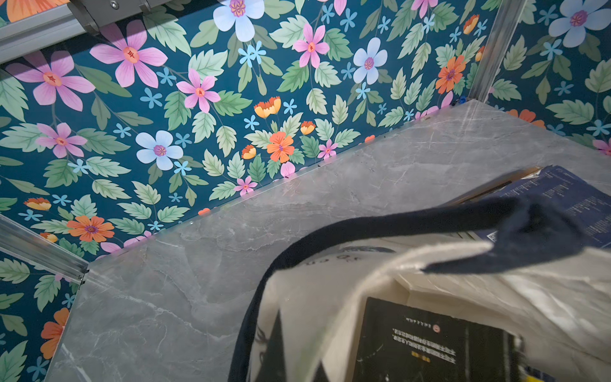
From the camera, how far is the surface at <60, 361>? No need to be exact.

16 inches

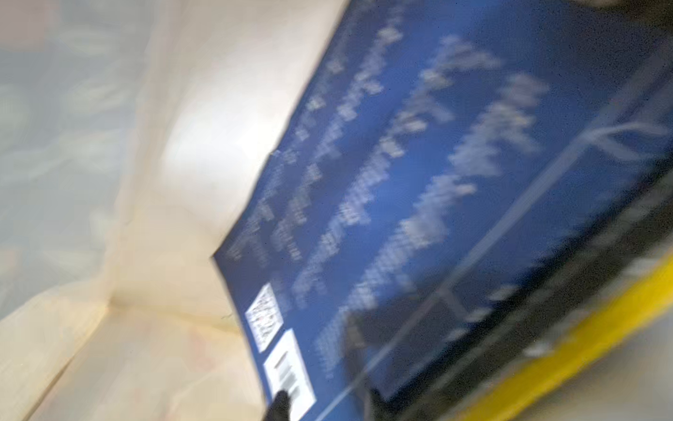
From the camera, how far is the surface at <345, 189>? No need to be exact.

5 inches

